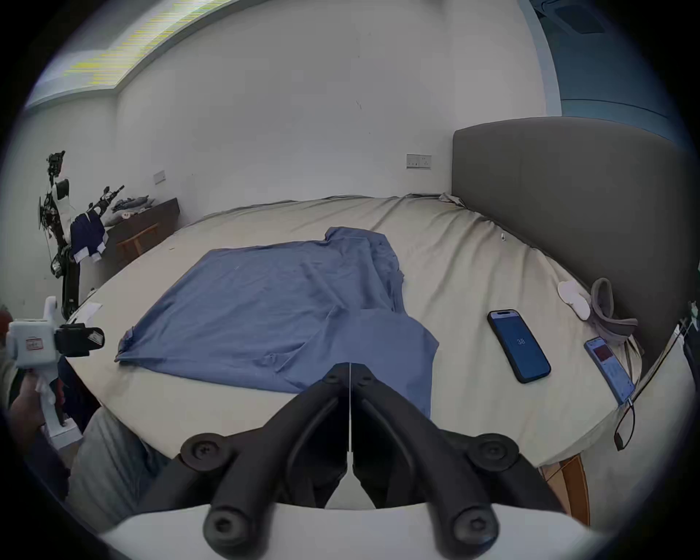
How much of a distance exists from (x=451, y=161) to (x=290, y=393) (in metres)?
1.595

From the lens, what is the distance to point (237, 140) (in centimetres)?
113.7

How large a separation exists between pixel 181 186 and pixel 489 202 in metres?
2.233

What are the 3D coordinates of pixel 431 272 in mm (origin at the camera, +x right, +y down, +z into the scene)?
(192, -20, 461)

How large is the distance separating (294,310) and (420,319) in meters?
0.228

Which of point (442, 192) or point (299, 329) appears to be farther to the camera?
point (442, 192)

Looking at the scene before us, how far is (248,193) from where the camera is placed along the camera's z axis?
136.1 cm

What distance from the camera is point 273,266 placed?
53.2 cm

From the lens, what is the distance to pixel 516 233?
66.3 cm

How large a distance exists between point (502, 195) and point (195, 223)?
190.7cm

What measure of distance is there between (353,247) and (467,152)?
1.024 metres

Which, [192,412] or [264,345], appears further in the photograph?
[264,345]

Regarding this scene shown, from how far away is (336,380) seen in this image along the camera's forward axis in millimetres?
91

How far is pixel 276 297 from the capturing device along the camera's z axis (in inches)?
16.11

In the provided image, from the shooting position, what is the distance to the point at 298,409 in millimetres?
68

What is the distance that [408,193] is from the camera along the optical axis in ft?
4.441

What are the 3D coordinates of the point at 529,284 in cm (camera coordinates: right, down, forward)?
(43.9, 0.9, 38.2)

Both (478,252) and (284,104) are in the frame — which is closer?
(478,252)

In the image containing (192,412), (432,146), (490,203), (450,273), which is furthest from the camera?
(432,146)

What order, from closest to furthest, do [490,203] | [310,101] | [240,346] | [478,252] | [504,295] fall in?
[240,346] < [504,295] < [478,252] < [490,203] < [310,101]

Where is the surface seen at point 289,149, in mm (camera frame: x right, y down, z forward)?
(-416, -900, 1203)

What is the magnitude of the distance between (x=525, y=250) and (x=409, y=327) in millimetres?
594

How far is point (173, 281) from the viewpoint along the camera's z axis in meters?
0.504
